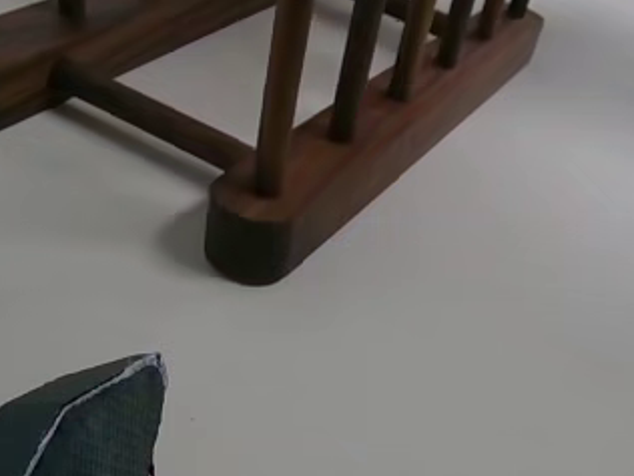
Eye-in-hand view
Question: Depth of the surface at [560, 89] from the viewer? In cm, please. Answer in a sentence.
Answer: It's roughly 34.5cm from the lens.

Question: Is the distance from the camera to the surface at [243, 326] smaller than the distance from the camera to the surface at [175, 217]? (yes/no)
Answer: Yes

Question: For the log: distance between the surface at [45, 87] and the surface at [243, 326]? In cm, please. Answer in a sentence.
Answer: The distance is about 10.7cm.

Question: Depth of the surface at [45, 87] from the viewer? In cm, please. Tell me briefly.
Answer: Depth: 24.7cm.

